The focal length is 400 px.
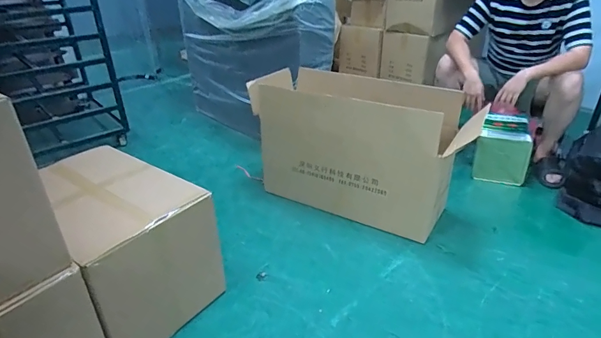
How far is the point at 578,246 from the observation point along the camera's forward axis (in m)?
1.506

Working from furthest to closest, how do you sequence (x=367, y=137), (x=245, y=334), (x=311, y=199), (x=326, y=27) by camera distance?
(x=326, y=27)
(x=311, y=199)
(x=367, y=137)
(x=245, y=334)

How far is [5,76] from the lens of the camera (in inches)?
75.81

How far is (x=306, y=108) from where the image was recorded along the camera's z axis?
5.209 ft

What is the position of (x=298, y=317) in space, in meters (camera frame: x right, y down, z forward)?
(-0.005, 0.462, 1.234)

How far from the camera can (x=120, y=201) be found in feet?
4.285

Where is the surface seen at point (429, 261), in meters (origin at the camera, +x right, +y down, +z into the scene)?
(0.471, 0.336, 1.450)

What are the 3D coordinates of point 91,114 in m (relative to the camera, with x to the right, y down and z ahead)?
(-1.126, -0.294, 2.145)

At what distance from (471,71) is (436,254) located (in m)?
0.914

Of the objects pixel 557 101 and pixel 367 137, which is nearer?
pixel 367 137

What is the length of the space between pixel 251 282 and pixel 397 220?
0.593 meters

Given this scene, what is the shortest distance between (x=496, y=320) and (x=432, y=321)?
7.53 inches

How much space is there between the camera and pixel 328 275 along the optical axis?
56.00 inches

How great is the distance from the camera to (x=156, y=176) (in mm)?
1375

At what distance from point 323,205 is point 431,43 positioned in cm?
138.4

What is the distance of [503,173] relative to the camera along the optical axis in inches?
73.78

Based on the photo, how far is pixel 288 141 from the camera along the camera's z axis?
167.8 cm

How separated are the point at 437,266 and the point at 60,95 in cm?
221.6

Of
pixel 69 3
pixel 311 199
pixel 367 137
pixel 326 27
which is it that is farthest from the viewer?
pixel 69 3

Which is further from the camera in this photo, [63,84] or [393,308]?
[63,84]

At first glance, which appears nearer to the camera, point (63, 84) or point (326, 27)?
point (326, 27)

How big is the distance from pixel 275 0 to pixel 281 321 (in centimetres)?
141.8

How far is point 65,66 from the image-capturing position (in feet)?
7.806
